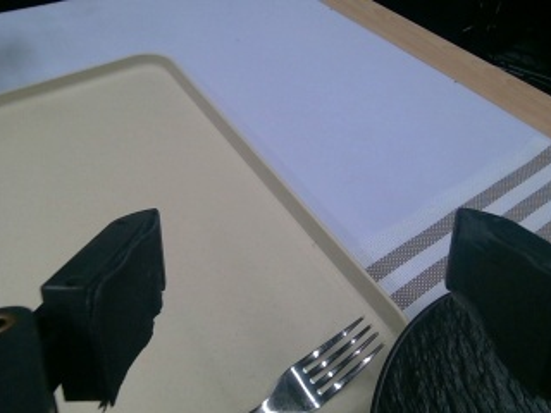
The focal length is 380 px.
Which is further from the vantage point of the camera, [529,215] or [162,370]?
[529,215]

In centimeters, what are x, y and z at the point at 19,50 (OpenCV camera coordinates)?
(-28.5, -17.4, 41.0)

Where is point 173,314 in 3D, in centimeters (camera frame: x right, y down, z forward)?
(-6.1, 6.4, 22.0)

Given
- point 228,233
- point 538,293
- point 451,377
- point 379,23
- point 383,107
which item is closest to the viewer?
point 538,293

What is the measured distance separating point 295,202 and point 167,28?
1.050ft

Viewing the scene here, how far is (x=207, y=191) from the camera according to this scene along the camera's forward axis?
27.9cm

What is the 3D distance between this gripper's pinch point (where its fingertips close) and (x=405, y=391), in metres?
0.121

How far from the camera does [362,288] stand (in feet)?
0.748

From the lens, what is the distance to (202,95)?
0.338 metres

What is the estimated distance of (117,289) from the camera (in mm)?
70

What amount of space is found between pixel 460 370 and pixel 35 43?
1.684 feet

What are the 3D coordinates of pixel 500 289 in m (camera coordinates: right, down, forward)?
(0.047, 0.017, 0.078)

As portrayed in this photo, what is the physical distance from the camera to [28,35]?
0.432 metres

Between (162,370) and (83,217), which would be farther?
(83,217)

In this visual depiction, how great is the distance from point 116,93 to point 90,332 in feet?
1.136

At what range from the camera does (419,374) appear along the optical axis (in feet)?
0.613

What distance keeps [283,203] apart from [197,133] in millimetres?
108

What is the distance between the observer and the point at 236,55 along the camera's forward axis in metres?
0.413

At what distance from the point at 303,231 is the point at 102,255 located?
19.4 cm

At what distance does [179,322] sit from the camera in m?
0.217

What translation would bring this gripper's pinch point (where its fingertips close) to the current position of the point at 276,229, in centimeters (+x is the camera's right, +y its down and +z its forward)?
(-0.7, 1.0, 14.7)

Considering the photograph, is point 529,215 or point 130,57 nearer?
point 529,215

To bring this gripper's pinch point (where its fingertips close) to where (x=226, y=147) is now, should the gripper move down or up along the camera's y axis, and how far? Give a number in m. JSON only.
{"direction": "up", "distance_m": 0.056}

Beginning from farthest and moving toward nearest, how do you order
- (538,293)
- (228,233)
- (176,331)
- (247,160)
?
(247,160), (228,233), (176,331), (538,293)

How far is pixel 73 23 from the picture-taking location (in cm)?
45.4

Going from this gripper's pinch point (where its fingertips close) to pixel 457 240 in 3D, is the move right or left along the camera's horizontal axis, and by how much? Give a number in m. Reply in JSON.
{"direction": "right", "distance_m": 0.037}

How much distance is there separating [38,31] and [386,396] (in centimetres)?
51.9
